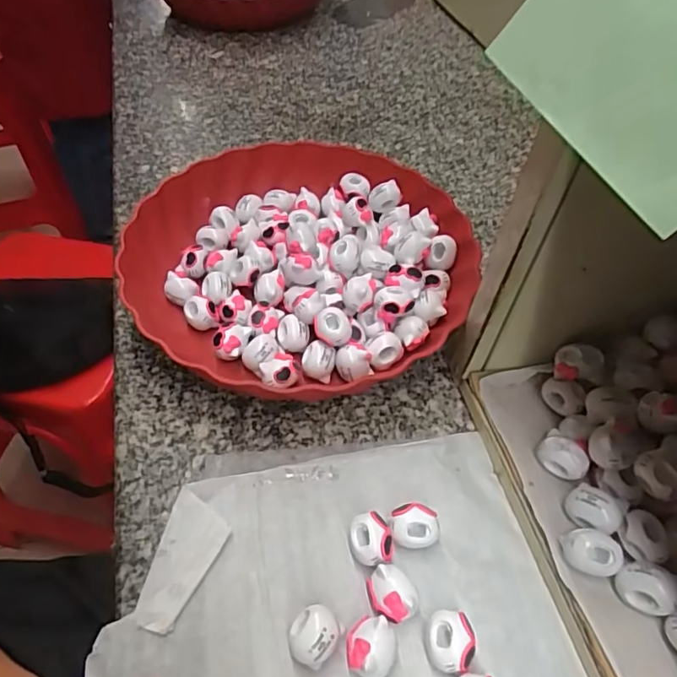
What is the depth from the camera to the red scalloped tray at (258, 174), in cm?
40.7
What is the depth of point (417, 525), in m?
0.283
